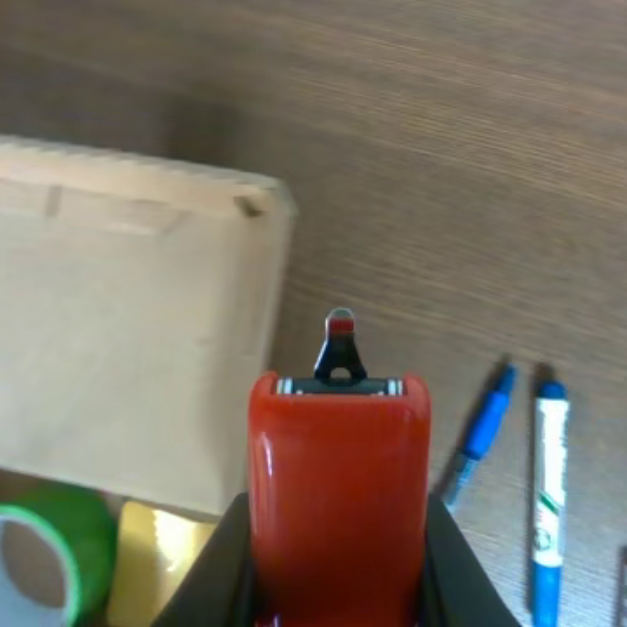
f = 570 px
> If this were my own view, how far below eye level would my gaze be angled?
82°
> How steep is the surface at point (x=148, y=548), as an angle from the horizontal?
4°
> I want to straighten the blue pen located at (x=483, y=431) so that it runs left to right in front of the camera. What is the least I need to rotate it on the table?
64°
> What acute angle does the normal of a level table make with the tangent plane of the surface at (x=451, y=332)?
90°
